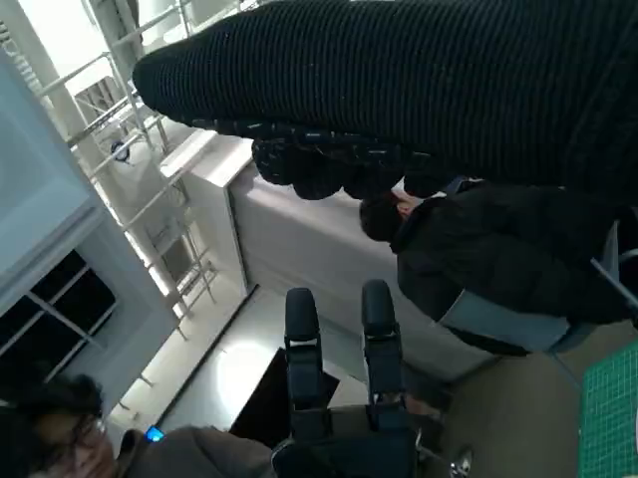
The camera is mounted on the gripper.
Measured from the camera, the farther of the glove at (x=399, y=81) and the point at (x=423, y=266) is the point at (x=423, y=266).
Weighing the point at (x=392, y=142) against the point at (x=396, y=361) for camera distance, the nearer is the point at (x=392, y=142).
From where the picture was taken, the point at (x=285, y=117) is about 7.0 cm away.
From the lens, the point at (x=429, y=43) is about 5.8 cm away.
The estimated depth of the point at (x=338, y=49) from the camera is 6.2 cm.
